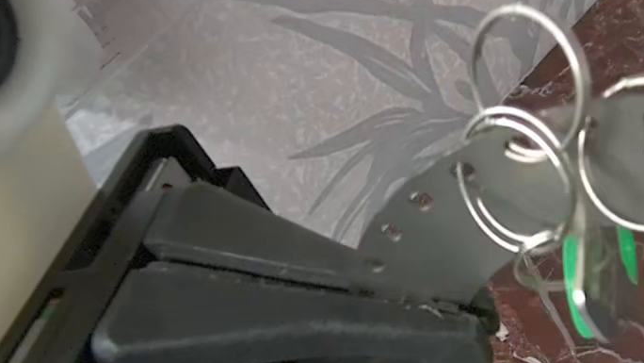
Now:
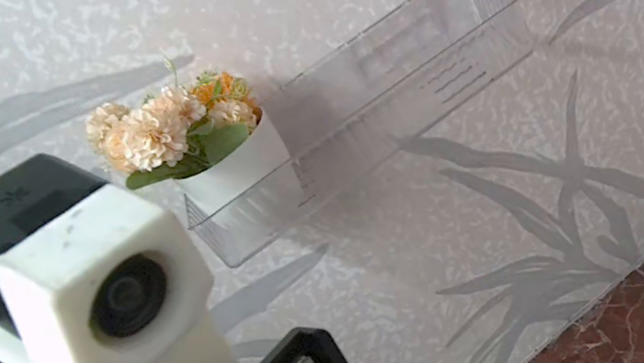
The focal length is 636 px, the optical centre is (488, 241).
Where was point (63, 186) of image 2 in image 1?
moved
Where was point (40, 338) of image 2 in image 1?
moved
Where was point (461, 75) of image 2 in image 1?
out of view
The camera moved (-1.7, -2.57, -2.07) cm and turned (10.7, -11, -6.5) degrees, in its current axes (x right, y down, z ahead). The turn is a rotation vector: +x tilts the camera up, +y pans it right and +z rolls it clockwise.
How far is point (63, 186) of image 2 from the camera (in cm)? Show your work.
Same point in image 1: it moved, so can't triangulate
Estimated depth ≈ 14.3 cm
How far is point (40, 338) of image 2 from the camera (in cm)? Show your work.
Same point in image 1: it moved, so can't triangulate
Estimated depth ≈ 13.0 cm
